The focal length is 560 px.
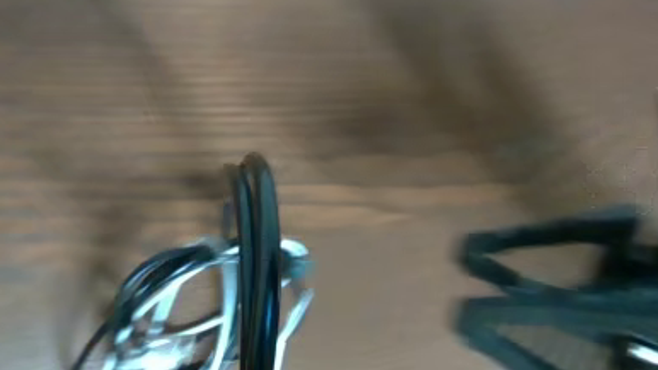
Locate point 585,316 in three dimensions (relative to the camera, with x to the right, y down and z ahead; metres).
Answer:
(0.087, 0.045, 0.200)

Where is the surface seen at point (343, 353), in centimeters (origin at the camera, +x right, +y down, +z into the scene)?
(0.9, 11.7, 38.3)

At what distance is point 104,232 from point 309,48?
196 mm

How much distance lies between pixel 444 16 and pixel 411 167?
0.450 feet

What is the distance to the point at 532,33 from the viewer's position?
537mm

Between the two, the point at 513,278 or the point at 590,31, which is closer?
the point at 513,278

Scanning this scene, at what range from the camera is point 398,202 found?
0.428 meters

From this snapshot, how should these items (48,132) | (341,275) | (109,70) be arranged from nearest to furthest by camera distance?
(48,132) → (109,70) → (341,275)

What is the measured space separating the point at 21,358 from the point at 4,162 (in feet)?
0.356

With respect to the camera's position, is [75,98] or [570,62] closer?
[75,98]

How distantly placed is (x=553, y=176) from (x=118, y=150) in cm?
38.1

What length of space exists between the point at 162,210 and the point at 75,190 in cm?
5.3

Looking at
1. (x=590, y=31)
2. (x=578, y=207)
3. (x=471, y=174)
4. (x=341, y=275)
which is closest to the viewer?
(x=341, y=275)

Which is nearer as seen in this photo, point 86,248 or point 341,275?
point 86,248

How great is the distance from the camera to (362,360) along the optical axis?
0.391 m

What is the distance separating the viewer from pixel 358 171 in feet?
1.354

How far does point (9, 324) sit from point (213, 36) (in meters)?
0.219

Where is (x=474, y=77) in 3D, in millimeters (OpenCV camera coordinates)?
(120, -89, 490)

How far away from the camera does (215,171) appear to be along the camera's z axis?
353mm

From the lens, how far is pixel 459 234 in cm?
45.5

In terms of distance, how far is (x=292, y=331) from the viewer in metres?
0.364

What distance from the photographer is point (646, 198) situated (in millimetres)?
592

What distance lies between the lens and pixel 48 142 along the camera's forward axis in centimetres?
30.1
